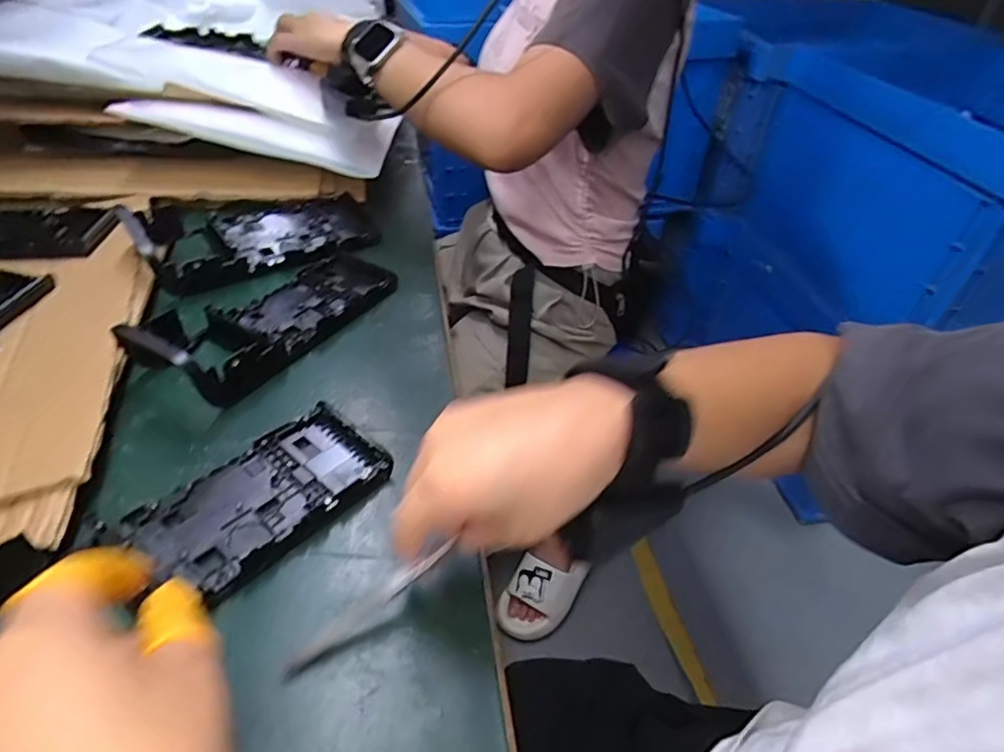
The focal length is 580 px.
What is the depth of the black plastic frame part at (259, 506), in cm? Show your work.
Edge pixels: (92, 539), (392, 458)
Physical span ≈ 18.1 cm
Span in pixels = √((392 - 92)² + (539 - 458)²) = 311 px
Distance = focal length · physical span / span in pixels = 580 · 18.1 / 311 = 33.8 cm
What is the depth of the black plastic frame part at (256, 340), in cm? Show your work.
Edge pixels: (133, 358), (396, 275)
Physical span ≈ 21.5 cm
Span in pixels = √((396 - 133)² + (358 - 275)²) = 276 px
Distance = focal length · physical span / span in pixels = 580 · 21.5 / 276 = 45.2 cm
